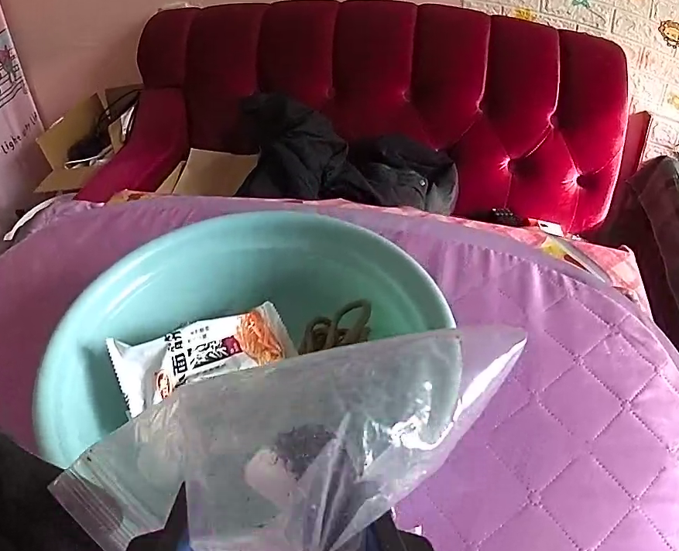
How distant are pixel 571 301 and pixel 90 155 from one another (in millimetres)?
1247

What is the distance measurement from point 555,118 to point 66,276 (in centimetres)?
105.3

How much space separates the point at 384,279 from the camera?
0.338m

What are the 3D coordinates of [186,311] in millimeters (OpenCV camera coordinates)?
(-125, 28, 377)

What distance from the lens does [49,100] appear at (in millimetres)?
1397

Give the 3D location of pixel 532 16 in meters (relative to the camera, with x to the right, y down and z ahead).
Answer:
(0.498, -0.679, 1.017)

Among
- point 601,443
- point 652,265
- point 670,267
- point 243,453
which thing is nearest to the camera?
point 243,453

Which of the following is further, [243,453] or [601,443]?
[601,443]

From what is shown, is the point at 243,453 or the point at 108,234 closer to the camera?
the point at 243,453

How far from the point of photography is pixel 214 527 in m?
0.103

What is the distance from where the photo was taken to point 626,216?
3.800 feet

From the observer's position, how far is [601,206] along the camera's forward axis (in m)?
1.087

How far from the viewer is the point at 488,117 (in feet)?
3.453

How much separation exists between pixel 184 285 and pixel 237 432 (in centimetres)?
27.8

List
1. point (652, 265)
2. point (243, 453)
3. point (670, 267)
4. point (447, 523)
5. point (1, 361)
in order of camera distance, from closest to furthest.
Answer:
1. point (243, 453)
2. point (447, 523)
3. point (1, 361)
4. point (670, 267)
5. point (652, 265)

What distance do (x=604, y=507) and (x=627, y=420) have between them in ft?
0.264

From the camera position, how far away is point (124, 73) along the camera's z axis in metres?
1.318

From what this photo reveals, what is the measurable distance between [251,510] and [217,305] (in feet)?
0.977

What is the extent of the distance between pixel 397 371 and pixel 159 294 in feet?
0.980

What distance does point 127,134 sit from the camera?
3.789 feet

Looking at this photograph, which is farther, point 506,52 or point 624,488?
point 506,52

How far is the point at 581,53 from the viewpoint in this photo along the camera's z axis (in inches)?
37.46

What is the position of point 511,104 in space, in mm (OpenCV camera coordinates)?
(407, -417, 1026)
